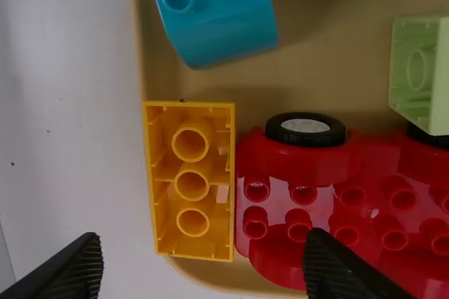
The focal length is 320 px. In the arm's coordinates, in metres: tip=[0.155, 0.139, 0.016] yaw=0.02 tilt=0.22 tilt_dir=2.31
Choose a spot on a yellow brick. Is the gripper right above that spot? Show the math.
Yellow brick: pixel (193, 207)
Going straight down, the gripper lands at: (215, 195)
Error right in the image: about -0.008 m
Error up in the image: about -0.003 m
Image right, in the arm's axes = (cos(yaw), sin(yaw)) = (cos(0.02), sin(0.02)) = (1.000, 0.020)
Image up, in the arm's axes = (-sin(yaw), cos(yaw)) = (-0.020, 1.000)
Move = error right * image right + error up * image up = -0.008 * (1.000, 0.020) + (-0.003) * (-0.020, 1.000) = (-0.008, -0.003) m
New position = tip + move = (0.155, 0.139) + (-0.008, -0.003) = (0.147, 0.136) m
Distance to move = sqrt((-0.008)^2 + (-0.003)^2) = 0.009 m
Lined up (within 0.02 m)? 0.009 < 0.02, so yes
